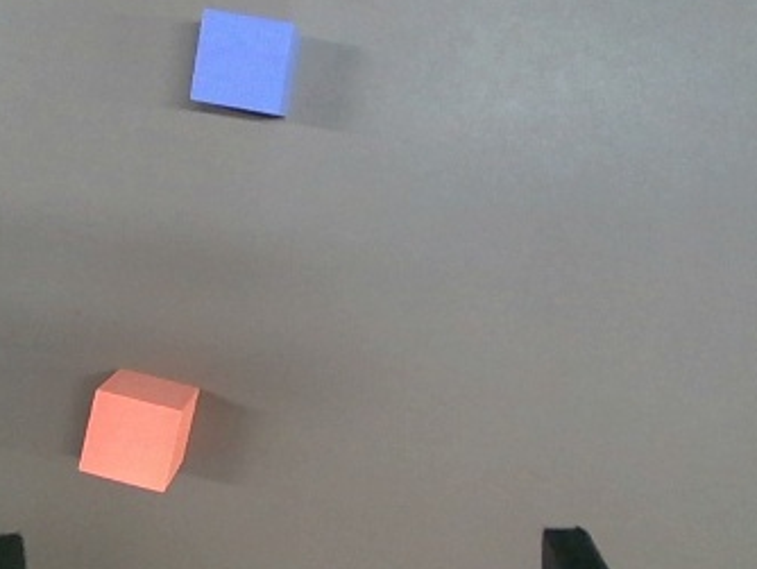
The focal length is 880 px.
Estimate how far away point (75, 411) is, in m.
0.66
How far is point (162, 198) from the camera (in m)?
0.64
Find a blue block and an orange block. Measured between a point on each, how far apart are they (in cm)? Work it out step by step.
Blue block: pixel (243, 53), depth ≈ 56.7 cm
Orange block: pixel (139, 427), depth ≈ 59.9 cm
Gap across the image ≈ 26.0 cm
Depth gap = 59.9 - 56.7 = 3.2 cm
Total distance = sqrt(gap across the image^2 + depth gap^2) = sqrt(26.0^2 + 3.2^2) = 26.2 cm
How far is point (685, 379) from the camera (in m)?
0.64
